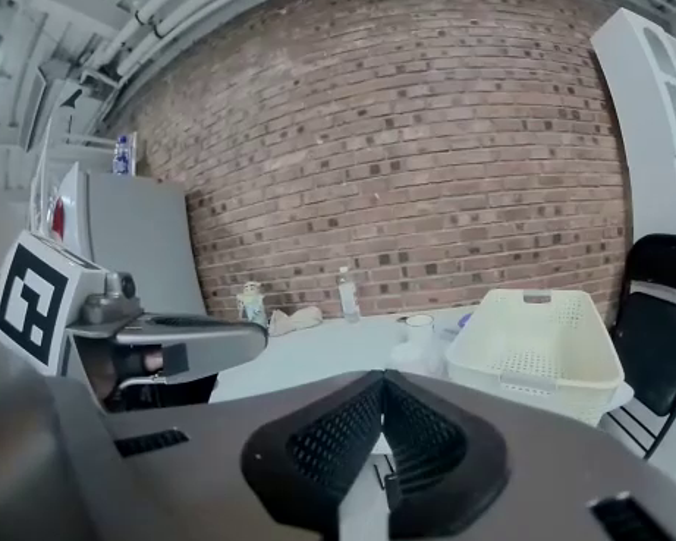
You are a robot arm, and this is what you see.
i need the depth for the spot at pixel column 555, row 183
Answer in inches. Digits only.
22.0

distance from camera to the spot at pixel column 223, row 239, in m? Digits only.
1.089

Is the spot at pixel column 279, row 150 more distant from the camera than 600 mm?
Yep

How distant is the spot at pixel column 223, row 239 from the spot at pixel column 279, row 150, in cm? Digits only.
51.2

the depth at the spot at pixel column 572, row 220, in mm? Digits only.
556

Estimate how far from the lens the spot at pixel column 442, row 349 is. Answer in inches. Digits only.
21.3

